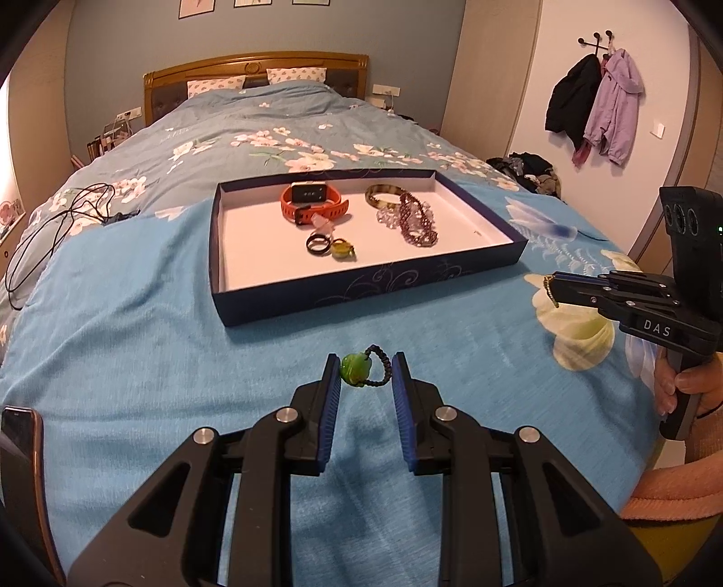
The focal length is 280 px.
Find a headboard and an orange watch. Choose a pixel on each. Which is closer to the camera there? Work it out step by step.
Headboard: pixel (345, 64), depth ≈ 164.4 cm
Orange watch: pixel (335, 207), depth ≈ 27.2 cm
Depths: 27.2 < 164.4
Closer to the camera: orange watch
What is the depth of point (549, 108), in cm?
116.6
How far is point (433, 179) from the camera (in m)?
0.379
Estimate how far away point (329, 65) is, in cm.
160.9
